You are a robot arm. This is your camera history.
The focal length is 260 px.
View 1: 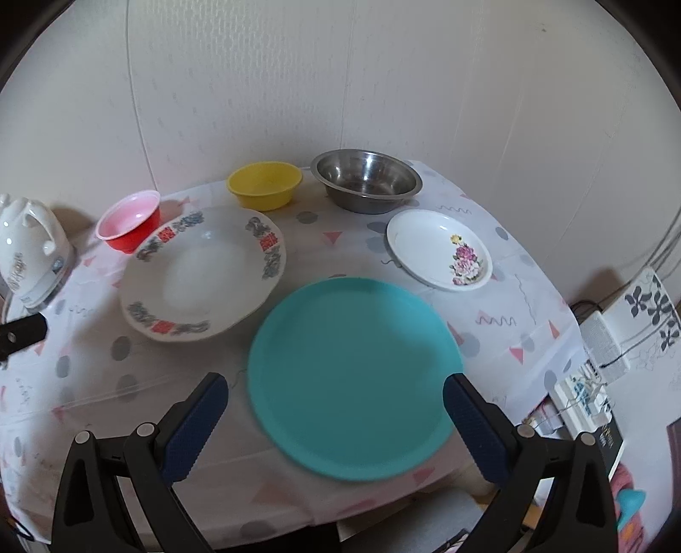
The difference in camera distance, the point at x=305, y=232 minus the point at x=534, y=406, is 0.121 m.
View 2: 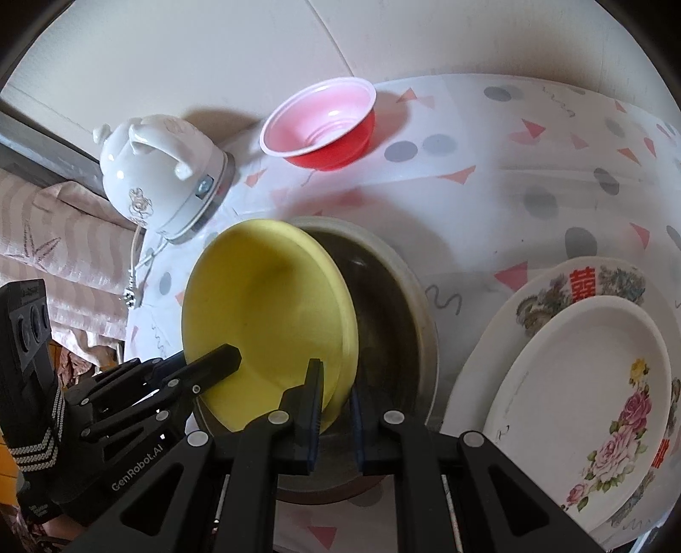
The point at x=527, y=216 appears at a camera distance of 0.161 m.
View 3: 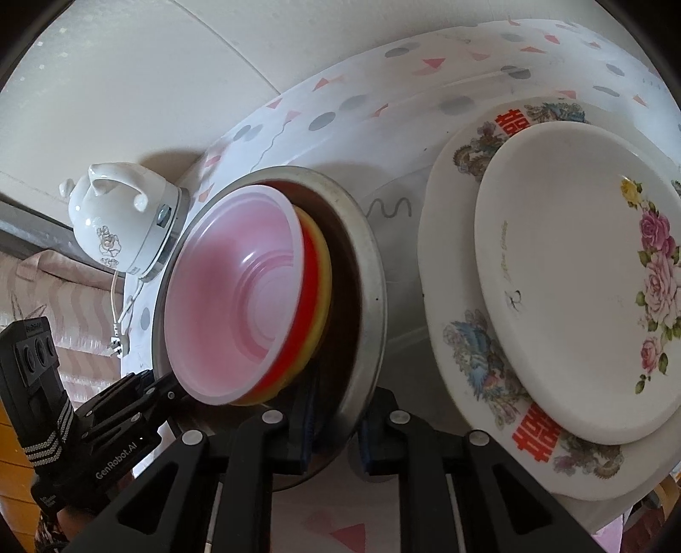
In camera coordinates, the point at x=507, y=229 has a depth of 0.096 m.
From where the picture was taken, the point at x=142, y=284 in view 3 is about 0.296 m away.
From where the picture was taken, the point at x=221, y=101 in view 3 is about 0.254 m away.
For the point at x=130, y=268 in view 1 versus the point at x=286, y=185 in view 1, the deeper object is the point at x=286, y=185 in view 1.
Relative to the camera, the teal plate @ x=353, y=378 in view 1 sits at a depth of 0.235 m.
